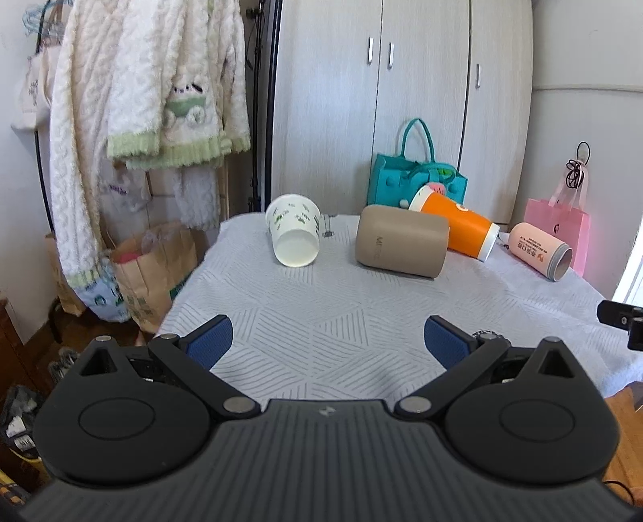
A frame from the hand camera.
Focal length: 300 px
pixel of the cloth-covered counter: (321,321)
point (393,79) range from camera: 869 mm
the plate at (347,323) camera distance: not in frame
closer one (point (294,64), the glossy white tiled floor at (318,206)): not in frame
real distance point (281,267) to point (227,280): 67 mm
